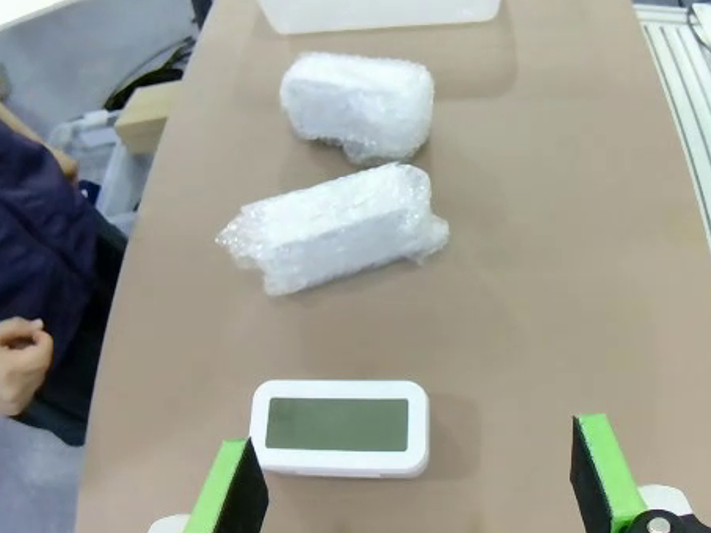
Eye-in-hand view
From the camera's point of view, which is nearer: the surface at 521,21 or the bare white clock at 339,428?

The bare white clock at 339,428.

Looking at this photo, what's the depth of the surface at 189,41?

Around 2184 mm.

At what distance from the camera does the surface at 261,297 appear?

Around 531 mm.

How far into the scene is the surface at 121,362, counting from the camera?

Around 523 mm.

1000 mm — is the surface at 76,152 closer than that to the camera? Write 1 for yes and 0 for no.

0

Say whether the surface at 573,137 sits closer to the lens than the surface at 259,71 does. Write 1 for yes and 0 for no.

1

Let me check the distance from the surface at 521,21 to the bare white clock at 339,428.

Around 542 mm.

